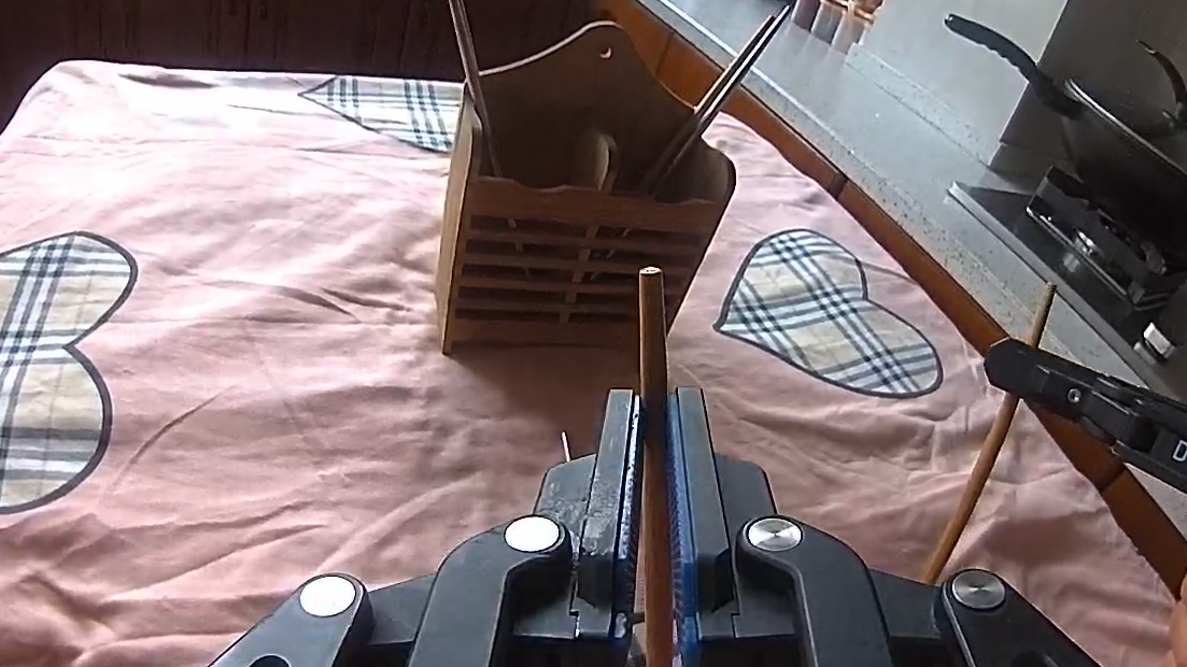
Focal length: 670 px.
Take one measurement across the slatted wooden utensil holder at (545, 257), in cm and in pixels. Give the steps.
Actual size ≈ 18.4 cm
Edge pixels: (580, 31), (588, 345)
Apparent size = √((588 − 580)² + (345 − 31)²) = 314 px
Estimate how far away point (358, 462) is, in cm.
28.6
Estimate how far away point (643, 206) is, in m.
0.351
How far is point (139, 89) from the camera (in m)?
0.468
